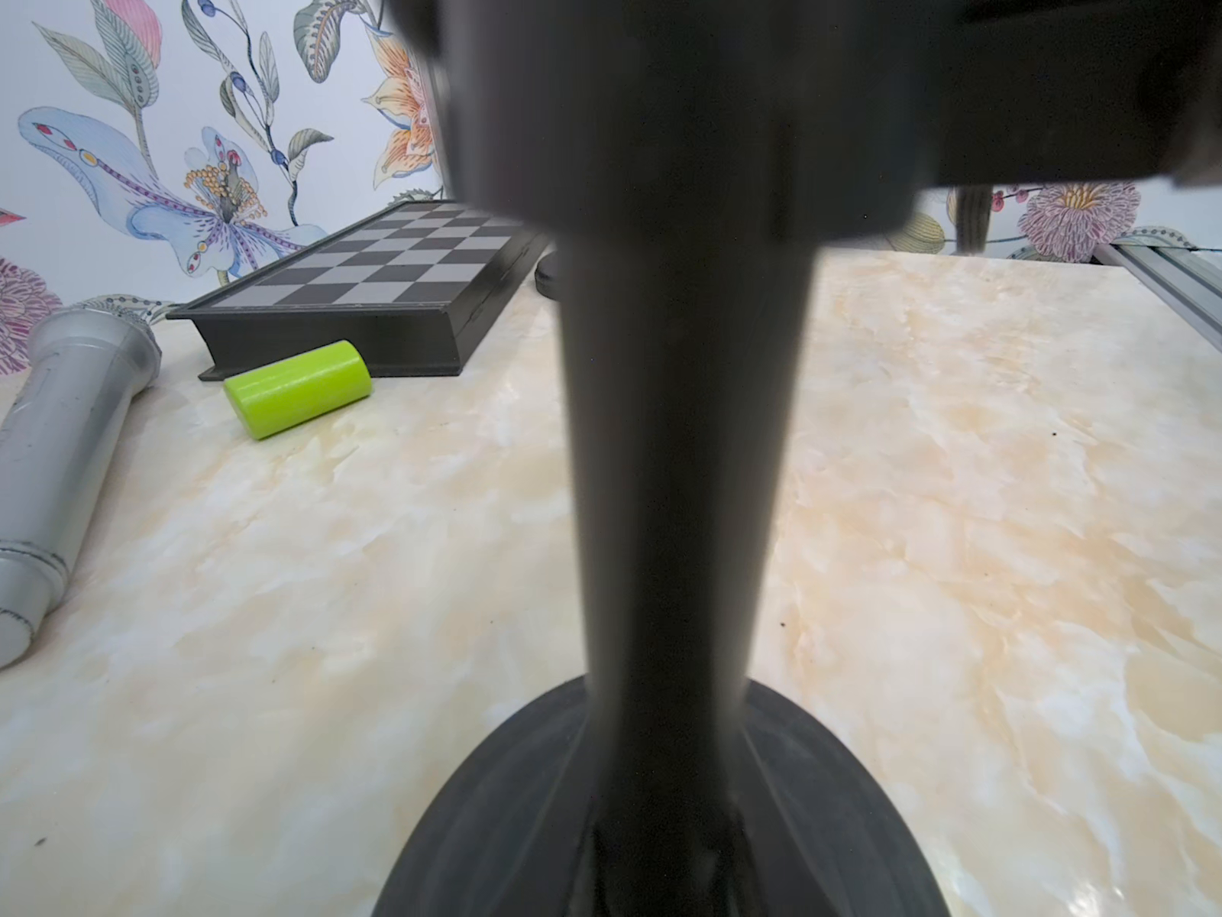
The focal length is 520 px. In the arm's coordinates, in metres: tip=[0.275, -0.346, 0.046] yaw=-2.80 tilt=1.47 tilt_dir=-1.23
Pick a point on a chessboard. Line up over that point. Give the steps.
Chessboard: at (408, 284)
Going straight down, the gripper lands at: (669, 849)
Gap right in the image ≈ -0.164 m
Gap up in the image ≈ 0.278 m
Image right, in the arm's axes = (cos(yaw), sin(yaw)) = (cos(-2.80), sin(-2.80)) = (-0.942, -0.335)
Image up, in the arm's axes = (-sin(yaw), cos(yaw)) = (0.335, -0.942)
Move = gap right × image right + gap up × image up = -0.164 × (-0.942, -0.335) + 0.278 × (0.335, -0.942) = (0.248, -0.207) m
Goal = tip + move = (0.275, -0.346) + (0.248, -0.207) = (0.523, -0.553) m
Length of the move = √(0.248² + (-0.207)²) = 0.323 m
Lined up already (within 0.02 m)? 0.323 ≥ 0.02, so no
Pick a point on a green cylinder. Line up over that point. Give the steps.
Green cylinder: at (311, 383)
Going straight down, the gripper lands at: (669, 849)
Gap right in the image ≈ -0.180 m
Gap up in the image ≈ 0.184 m
Image right, in the arm's axes = (cos(yaw), sin(yaw)) = (cos(-2.80), sin(-2.80)) = (-0.942, -0.335)
Image up, in the arm's axes = (-sin(yaw), cos(yaw)) = (0.335, -0.942)
Move = gap right × image right + gap up × image up = -0.180 × (-0.942, -0.335) + 0.184 × (0.335, -0.942) = (0.231, -0.113) m
Goal = tip + move = (0.275, -0.346) + (0.231, -0.113) = (0.506, -0.459) m
Length of the move = √(0.231² + (-0.113)²) = 0.257 m
Lined up already (within 0.02 m)? 0.257 ≥ 0.02, so no
